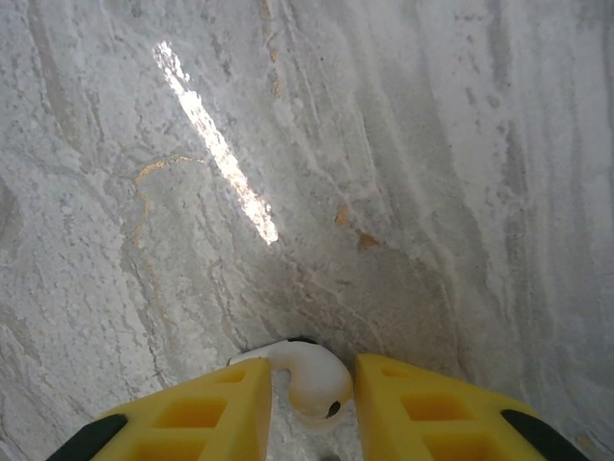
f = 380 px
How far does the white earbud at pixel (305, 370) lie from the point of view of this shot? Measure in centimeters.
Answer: 9.0 cm
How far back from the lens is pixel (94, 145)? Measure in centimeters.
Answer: 9.3 cm
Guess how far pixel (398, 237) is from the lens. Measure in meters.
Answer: 0.081 m
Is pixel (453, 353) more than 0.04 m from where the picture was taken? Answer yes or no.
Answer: yes
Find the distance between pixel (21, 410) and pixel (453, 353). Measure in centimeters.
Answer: 15.2 cm
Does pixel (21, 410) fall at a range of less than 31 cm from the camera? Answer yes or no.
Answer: yes
